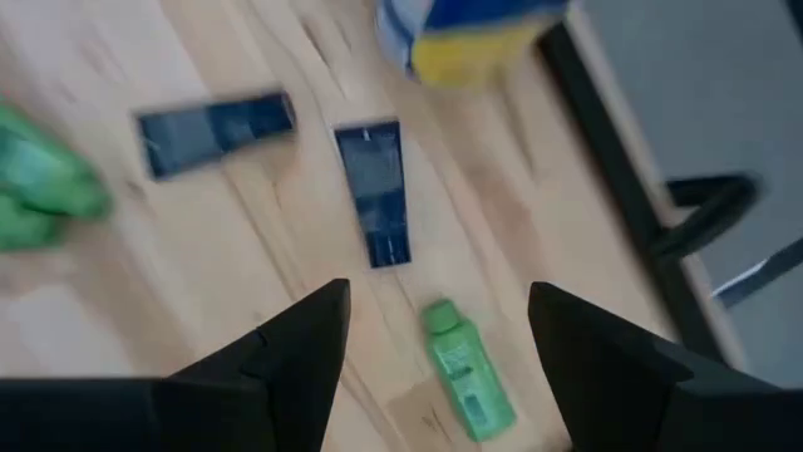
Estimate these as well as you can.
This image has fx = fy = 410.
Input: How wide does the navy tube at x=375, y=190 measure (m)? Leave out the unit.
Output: 0.035
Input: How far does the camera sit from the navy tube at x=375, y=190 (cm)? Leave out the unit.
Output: 27.3
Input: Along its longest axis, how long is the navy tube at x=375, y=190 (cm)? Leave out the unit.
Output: 10.1
